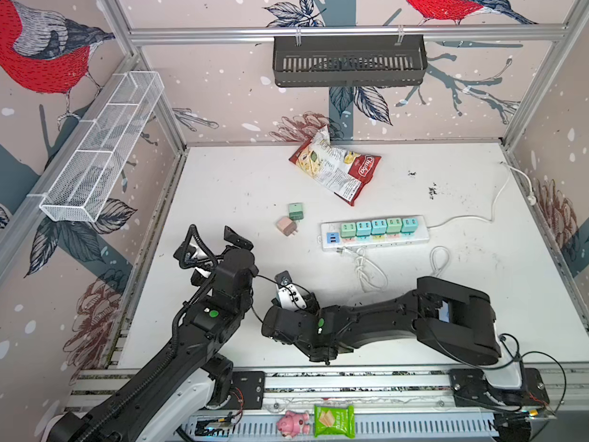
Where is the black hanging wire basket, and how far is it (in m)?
(353, 60), 1.076 m
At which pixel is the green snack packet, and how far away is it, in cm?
(328, 419), 70.0 cm
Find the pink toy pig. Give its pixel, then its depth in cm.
(291, 425), 68.8 cm
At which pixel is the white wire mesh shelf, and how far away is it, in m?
(80, 185), 0.725 m
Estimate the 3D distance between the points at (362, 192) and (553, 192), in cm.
56.6
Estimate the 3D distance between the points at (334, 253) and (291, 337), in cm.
34.4
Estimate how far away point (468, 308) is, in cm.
51.2
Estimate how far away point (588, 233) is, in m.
0.881
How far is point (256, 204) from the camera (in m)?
1.069
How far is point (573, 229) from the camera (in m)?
0.945
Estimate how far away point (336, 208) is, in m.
1.062
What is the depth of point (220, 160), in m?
1.214
